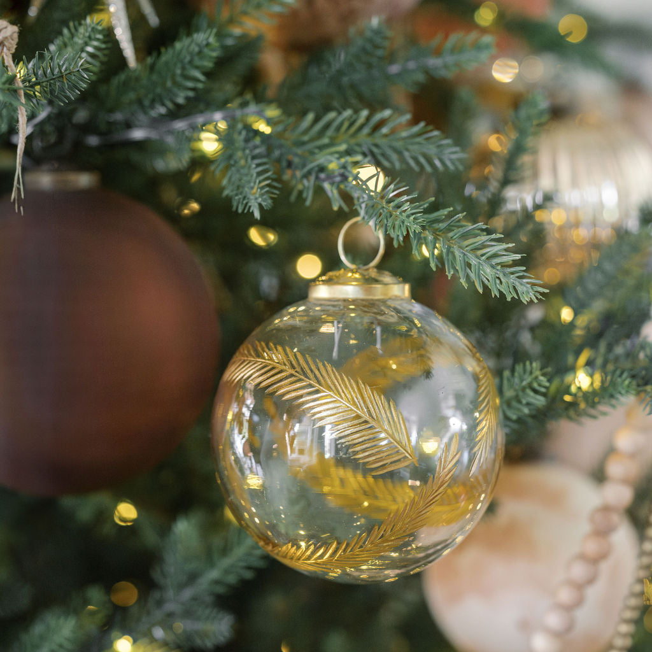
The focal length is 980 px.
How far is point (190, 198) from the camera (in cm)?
37.0
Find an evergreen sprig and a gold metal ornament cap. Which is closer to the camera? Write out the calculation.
Evergreen sprig: pixel (378, 69), depth ≈ 32.4 cm
Gold metal ornament cap: pixel (358, 286), depth ≈ 26.2 cm
Depths: 26.2 < 32.4
Answer: gold metal ornament cap
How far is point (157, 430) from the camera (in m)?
0.299
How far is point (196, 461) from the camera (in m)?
0.401
